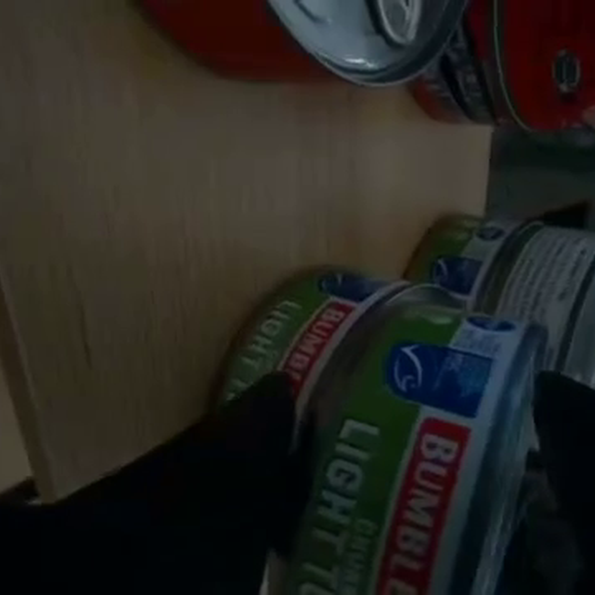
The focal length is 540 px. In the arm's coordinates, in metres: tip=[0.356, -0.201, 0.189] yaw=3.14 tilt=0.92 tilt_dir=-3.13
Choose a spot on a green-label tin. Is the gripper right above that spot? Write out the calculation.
Green-label tin: at (417, 445)
Spot straight below the gripper: (413, 391)
Offset right in the image ≈ -0.009 m
Offset up in the image ≈ -0.005 m
Image right, in the arm's axes = (cos(yaw), sin(yaw)) = (cos(3.14), sin(3.14)) = (-1.000, 0.002)
Image up, in the arm's axes = (-sin(yaw), cos(yaw)) = (-0.002, -1.000)
Move = offset right · image right + offset up · image up = -0.009 · (-1.000, 0.002) + (-0.005) · (-0.002, -1.000) = (0.009, 0.005) m
Goal = tip + move = (0.356, -0.201) + (0.009, 0.005) = (0.365, -0.196) m
Distance to move = √(0.009² + 0.005²) = 0.010 m
Lined up (within 0.02 m)? 0.010 < 0.02, so yes
